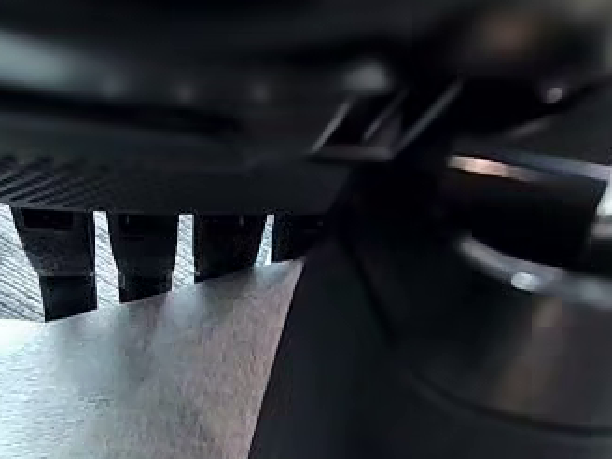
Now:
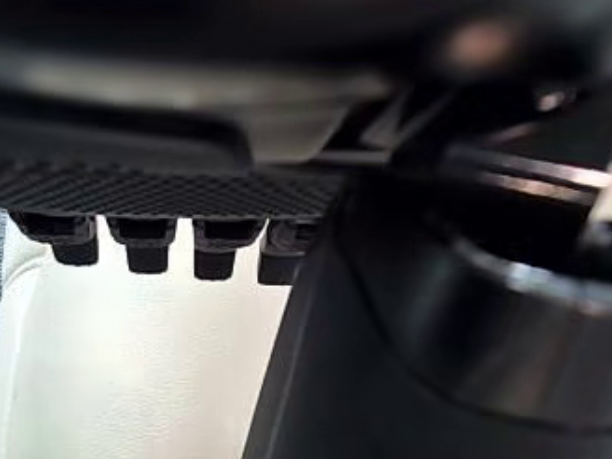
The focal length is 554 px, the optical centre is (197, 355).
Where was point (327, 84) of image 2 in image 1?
on the gripper
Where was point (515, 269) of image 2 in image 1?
on the gripper
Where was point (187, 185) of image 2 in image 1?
on the gripper
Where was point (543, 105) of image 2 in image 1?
on the gripper
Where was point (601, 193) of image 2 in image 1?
on the gripper
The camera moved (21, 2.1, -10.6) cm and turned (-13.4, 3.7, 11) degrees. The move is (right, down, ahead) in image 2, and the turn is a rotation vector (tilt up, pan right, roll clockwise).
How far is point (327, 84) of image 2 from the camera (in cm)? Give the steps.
Match in image 1: it moves with the camera, so can't triangulate
Depth by eye ≈ 4.7 cm
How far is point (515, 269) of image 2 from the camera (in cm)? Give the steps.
Match in image 1: it moves with the camera, so can't triangulate
Depth by eye ≈ 4.3 cm
